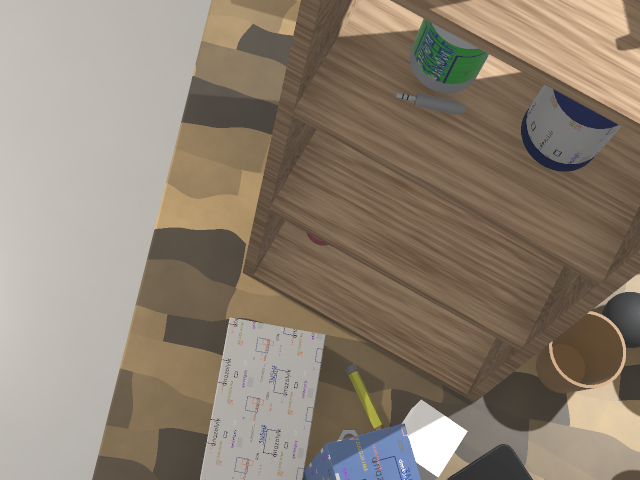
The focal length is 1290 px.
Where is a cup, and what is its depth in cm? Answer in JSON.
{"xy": [583, 356], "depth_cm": 130.0}
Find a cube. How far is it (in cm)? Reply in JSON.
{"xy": [432, 439], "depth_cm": 121.0}
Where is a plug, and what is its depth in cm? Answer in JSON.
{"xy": [434, 103], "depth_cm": 89.3}
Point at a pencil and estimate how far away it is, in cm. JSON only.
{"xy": [364, 397], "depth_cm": 125.9}
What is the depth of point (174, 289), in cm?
127.9
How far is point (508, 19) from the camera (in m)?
0.694
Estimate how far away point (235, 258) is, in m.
1.296
